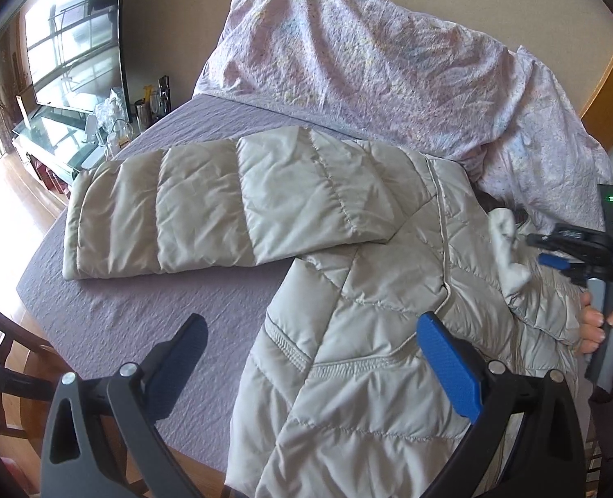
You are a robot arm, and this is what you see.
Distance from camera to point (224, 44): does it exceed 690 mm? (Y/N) N
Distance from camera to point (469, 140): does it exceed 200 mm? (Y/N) Y
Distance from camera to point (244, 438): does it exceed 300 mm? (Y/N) N
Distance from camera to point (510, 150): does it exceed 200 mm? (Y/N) Y
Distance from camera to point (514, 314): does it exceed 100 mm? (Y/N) Y
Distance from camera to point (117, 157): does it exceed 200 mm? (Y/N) Y
